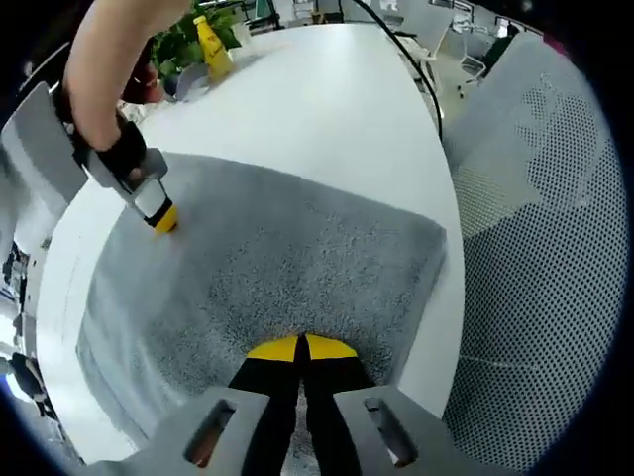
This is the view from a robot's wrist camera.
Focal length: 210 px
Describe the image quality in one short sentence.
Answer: The image is brightly lit but somewhat soft, with wide-angle distortion and dark corners.
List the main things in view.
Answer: Towel, table, grippers, arm, plant, yellow bottle, chairs
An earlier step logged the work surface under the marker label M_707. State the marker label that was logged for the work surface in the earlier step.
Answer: The work surface was logged under the marker label M_707.
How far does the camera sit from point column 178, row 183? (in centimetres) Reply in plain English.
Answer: Around 19.9 centimeters.
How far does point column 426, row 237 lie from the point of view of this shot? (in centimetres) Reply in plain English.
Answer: 11.9 centimeters.
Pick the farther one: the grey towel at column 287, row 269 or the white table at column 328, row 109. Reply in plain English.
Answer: The white table is deeper.
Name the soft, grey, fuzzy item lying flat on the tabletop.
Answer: A grey towel
